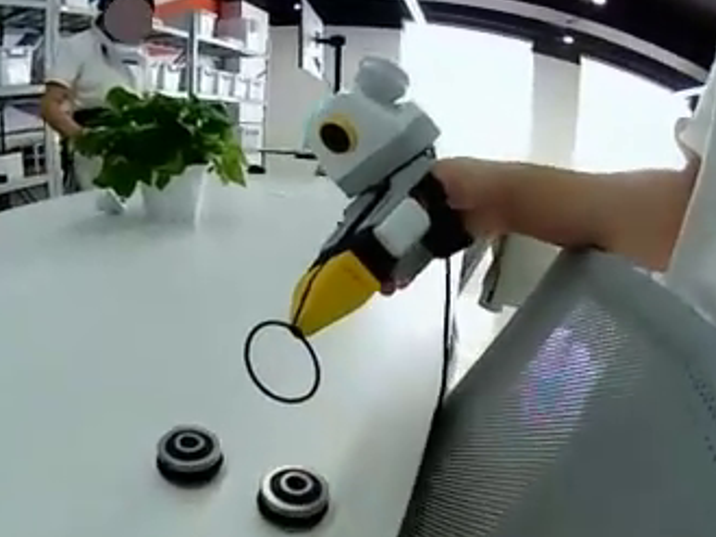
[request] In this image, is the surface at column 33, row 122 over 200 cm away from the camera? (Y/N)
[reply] Y
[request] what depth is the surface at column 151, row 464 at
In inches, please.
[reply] ~10.2 in
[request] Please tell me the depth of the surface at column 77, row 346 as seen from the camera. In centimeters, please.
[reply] ~38.3 cm
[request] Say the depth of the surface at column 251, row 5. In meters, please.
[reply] ~4.727 m
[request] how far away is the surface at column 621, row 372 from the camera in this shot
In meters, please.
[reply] ~0.235 m
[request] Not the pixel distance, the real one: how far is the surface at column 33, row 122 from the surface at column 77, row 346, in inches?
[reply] ~115.7 in
